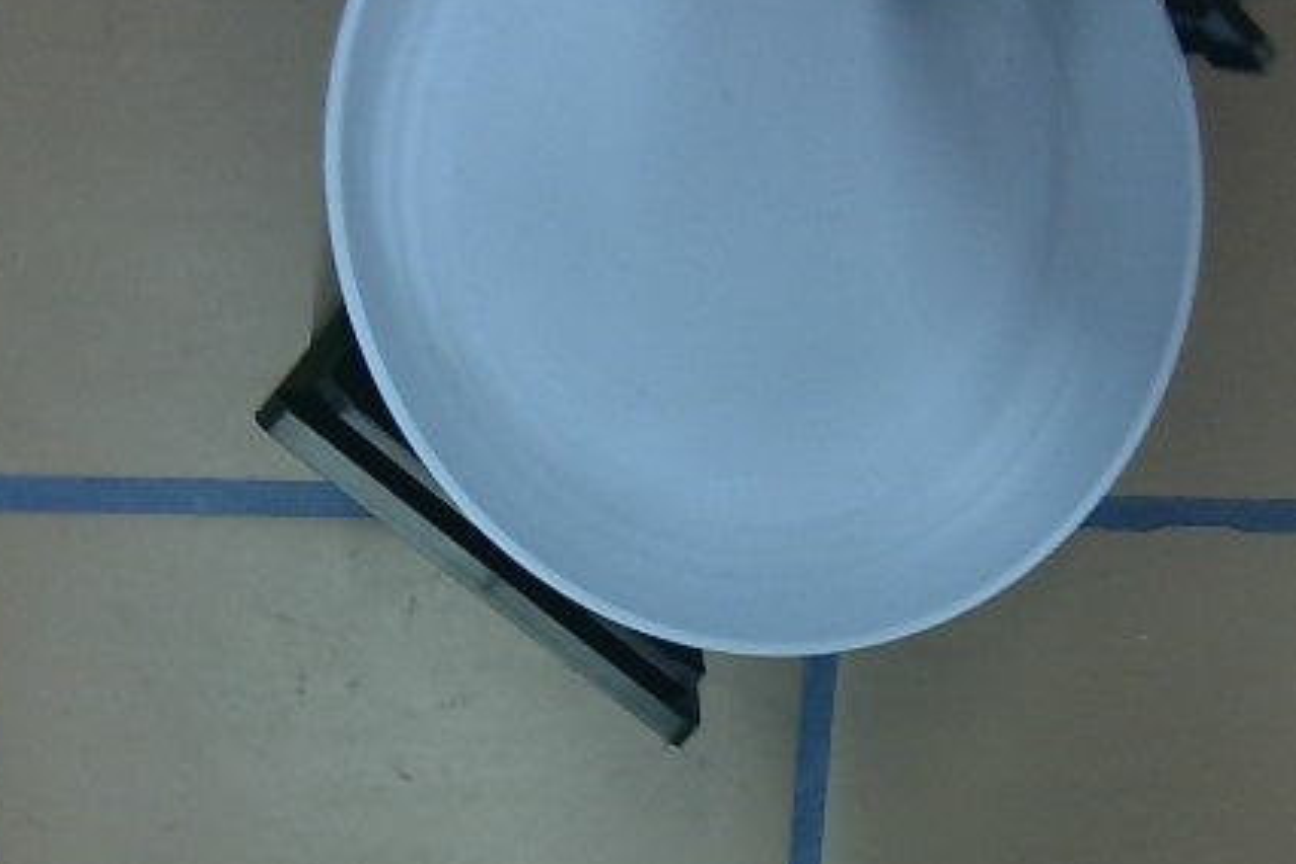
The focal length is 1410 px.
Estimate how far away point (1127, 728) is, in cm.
40.3
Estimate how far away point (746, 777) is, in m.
0.391
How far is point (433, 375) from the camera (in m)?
0.309
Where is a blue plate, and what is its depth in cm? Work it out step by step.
Pixel: (759, 235)
Edges: (339, 292), (1194, 292)
Apparent size = 1194 - 339 = 855 px
Real size ≈ 18.5 cm
Depth = focal length · real size / apparent size = 1410 · 18.5 / 855 = 30.5 cm
